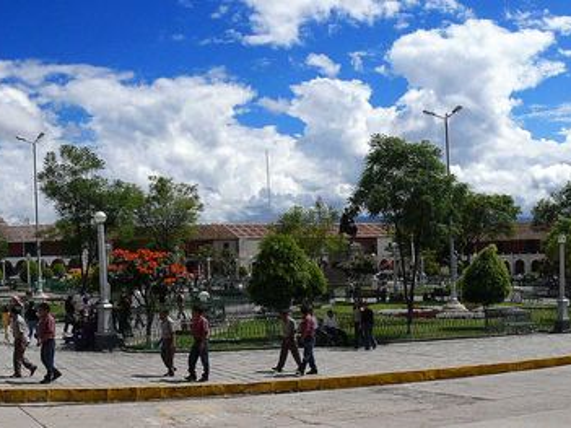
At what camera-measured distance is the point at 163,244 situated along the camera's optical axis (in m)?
57.9

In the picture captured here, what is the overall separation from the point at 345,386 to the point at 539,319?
60.8 feet

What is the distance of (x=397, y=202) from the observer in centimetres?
4003

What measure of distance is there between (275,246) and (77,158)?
25.4 metres

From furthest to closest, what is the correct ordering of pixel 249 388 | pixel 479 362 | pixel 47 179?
pixel 47 179, pixel 479 362, pixel 249 388

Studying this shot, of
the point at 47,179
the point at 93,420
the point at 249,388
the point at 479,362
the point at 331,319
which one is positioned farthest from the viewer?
the point at 47,179

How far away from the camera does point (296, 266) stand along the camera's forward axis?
28.0 m

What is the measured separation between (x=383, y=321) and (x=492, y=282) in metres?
5.44

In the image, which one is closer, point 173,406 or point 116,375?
point 173,406

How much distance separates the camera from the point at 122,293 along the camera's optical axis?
28.6 m

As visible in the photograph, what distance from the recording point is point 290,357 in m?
22.4

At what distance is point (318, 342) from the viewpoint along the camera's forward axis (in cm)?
2658

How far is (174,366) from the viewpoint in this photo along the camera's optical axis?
64.2 ft

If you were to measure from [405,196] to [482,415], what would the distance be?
1013 inches

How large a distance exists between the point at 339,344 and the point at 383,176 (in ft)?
47.5

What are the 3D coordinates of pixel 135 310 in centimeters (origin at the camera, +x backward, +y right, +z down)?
(-3251, -429, 275)

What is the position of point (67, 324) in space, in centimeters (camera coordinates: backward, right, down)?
(-2738, -527, 267)

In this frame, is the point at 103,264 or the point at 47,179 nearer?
the point at 103,264

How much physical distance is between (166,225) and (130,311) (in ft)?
95.4

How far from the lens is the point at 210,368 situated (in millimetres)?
20187

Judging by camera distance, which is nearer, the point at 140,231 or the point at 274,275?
the point at 274,275

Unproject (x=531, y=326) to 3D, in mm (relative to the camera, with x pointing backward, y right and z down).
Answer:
(-30468, 6566, 3000)

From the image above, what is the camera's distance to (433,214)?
39762mm
